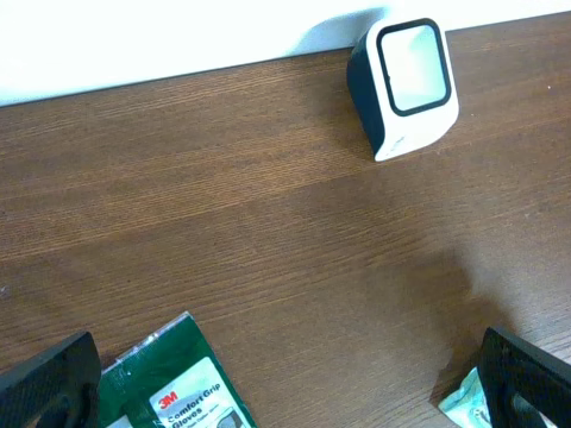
The forward offset of the green glove package near (164, 388) from the gripper's fingertips along the gripper's pointing direction is 16.5 cm.
For the TCP to aim directly at the green glove package near (164, 388), the required in-plane correction is 11.1 cm to the left and 21.3 cm down.
